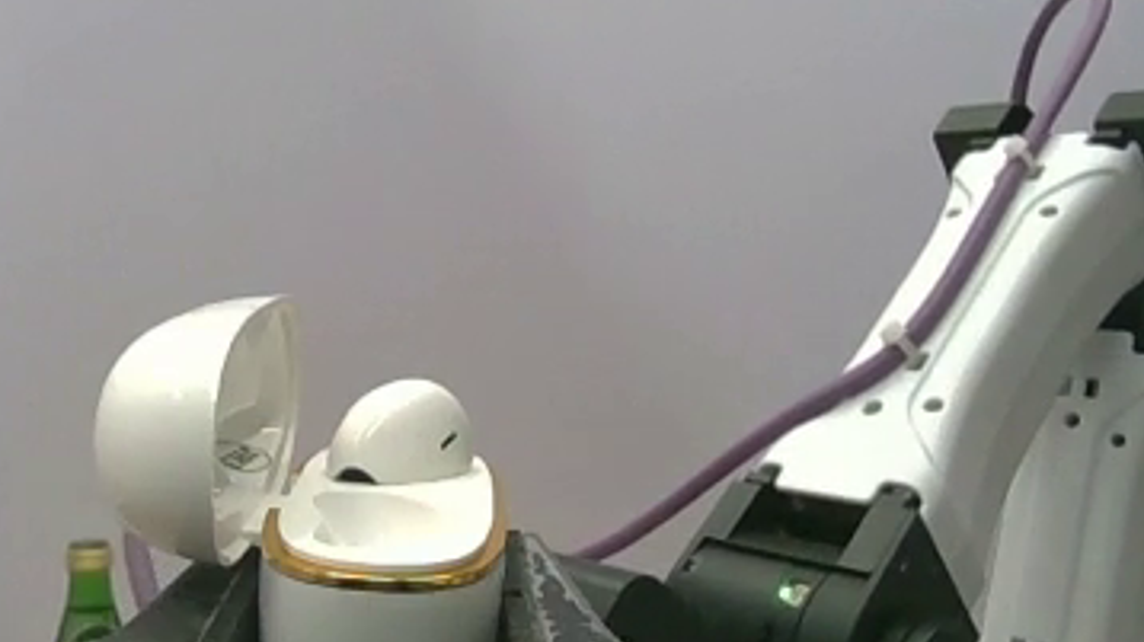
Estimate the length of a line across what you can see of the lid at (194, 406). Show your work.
Physical span ≈ 2.5 cm
Opposite edges: (194, 311), (194, 560)
Span in pixels = 560 - 311 = 249 px
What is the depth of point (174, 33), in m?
0.916
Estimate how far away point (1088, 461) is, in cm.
46.0
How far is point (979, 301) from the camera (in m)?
0.401
